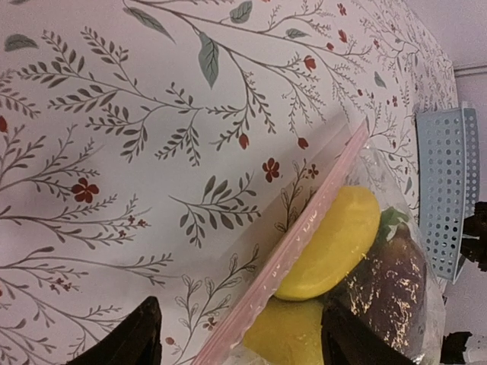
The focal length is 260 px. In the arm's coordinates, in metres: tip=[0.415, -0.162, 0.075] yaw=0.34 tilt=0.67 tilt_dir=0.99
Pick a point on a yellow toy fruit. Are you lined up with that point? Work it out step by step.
Yellow toy fruit: at (344, 237)
Going straight down, the gripper lands at: (178, 256)
Offset right in the picture ≈ 0.099 m
Offset up in the picture ≈ 0.009 m
Picture right, in the arm's axes = (cos(yaw), sin(yaw)) = (cos(0.34), sin(0.34)) = (0.943, 0.333)
Picture up, in the arm's axes = (-sin(yaw), cos(yaw)) = (-0.333, 0.943)
Move = offset right * picture right + offset up * picture up = 0.099 * (0.943, 0.333) + 0.009 * (-0.333, 0.943) = (0.090, 0.041) m
Goal = tip + move = (0.415, -0.162) + (0.090, 0.041) = (0.505, -0.121) m
Distance to move = sqrt(0.090^2 + 0.041^2) = 0.099 m
Lined up (within 0.02 m)? 0.099 >= 0.02, so no
